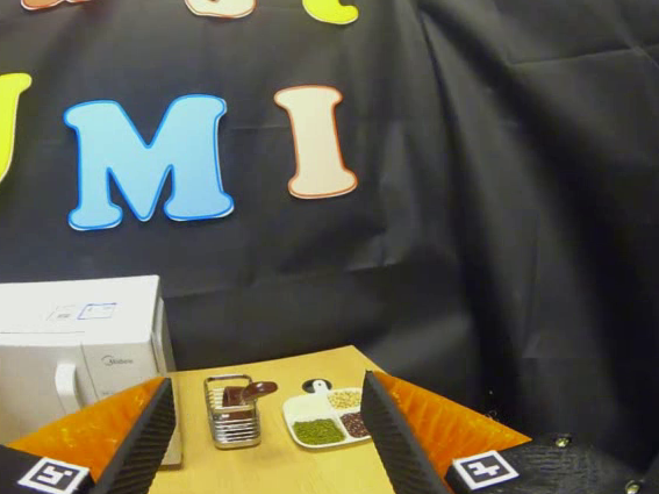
Depth-wise, of the spot at (236, 133) and the microwave at pixel (41, 341), the nearer is the microwave at pixel (41, 341).
From the lens, the spot at (307, 291) is about 81.6 centimeters away.
The estimated distance from the microwave at pixel (41, 341) to the spot at (66, 450) is 33.4 centimeters.
From where the picture was taken, the spot at (431, 140) is about 89.5 centimeters away.
